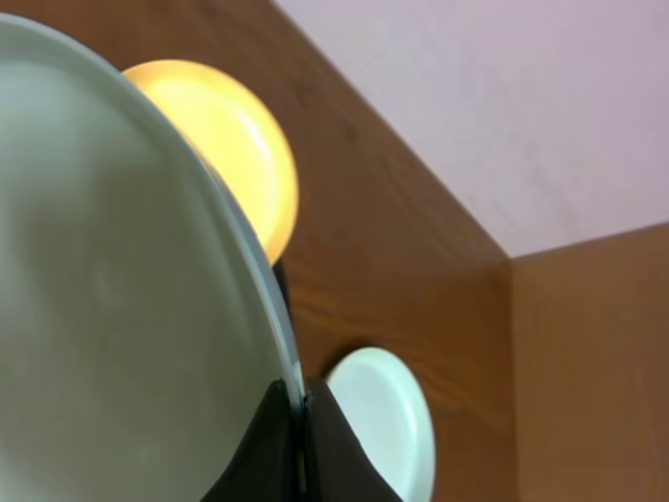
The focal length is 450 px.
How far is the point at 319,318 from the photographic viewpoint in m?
0.465

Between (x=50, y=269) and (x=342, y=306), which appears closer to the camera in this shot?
(x=50, y=269)

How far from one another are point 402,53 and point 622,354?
52.2 cm

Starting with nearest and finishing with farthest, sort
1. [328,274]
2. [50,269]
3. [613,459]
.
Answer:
1. [50,269]
2. [328,274]
3. [613,459]

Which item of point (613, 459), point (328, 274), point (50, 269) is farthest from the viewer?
point (613, 459)

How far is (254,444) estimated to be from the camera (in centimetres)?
6.6

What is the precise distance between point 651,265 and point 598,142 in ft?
0.708

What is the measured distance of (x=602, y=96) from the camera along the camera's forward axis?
60.2 cm

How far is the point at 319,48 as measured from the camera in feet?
1.922

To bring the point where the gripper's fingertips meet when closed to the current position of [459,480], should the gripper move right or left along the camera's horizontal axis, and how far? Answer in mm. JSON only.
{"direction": "right", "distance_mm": 163}

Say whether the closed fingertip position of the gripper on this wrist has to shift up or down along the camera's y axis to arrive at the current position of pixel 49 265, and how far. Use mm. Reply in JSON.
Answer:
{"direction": "up", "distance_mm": 30}

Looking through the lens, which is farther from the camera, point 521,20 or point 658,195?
point 658,195

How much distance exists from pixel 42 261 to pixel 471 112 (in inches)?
24.03

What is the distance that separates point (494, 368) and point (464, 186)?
11.61 inches

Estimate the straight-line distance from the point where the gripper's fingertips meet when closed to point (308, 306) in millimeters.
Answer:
363

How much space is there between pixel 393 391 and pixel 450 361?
15.4cm

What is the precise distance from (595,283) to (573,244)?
8.9 cm

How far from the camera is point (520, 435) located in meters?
0.715

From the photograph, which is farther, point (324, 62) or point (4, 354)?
point (324, 62)

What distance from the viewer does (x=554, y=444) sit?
2.234 feet

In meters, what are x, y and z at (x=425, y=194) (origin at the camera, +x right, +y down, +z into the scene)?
(0.139, -0.088, 0.720)

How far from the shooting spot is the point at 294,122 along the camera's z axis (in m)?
0.520

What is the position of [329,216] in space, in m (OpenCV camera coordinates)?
(-0.007, -0.039, 0.523)

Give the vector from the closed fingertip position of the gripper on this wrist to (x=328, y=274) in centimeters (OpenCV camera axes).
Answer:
(0.2, -1.0, 39.9)

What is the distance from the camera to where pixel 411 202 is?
678mm

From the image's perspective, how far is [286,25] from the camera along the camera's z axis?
55.7 cm

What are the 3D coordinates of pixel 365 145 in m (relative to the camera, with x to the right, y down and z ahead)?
(0.041, -0.143, 0.624)
